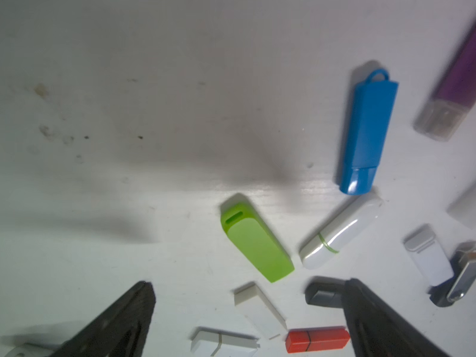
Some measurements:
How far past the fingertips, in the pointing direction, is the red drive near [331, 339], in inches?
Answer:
1.3 inches
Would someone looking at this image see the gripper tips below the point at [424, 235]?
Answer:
yes
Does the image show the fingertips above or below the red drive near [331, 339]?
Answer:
above
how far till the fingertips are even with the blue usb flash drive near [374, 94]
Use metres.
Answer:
0.025 metres
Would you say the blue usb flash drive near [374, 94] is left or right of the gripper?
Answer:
right
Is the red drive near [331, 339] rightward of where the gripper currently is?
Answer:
yes
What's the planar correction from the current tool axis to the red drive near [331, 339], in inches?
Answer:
right: 2.8 inches, then down: 4.3 inches
